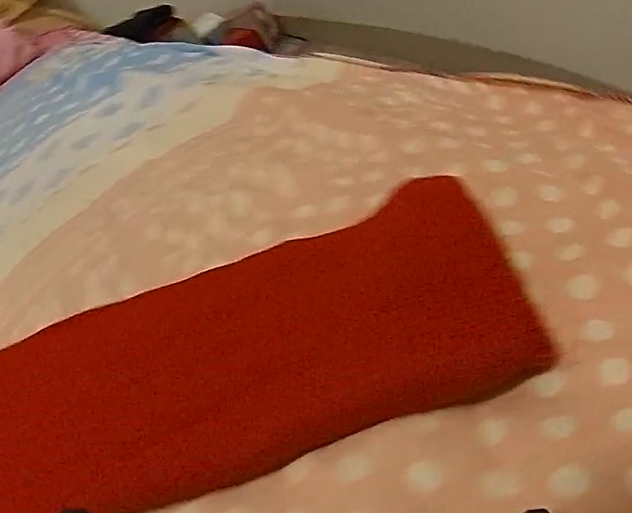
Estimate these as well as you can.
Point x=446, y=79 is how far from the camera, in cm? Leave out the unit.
33.4

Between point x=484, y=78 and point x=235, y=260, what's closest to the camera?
point x=235, y=260

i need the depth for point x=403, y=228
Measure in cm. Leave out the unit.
21.3

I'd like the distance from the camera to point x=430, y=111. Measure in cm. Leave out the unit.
29.7

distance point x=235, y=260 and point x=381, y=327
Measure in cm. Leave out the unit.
8.9

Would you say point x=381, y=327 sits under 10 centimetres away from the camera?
No.

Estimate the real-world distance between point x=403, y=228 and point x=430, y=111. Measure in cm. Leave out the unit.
11.6

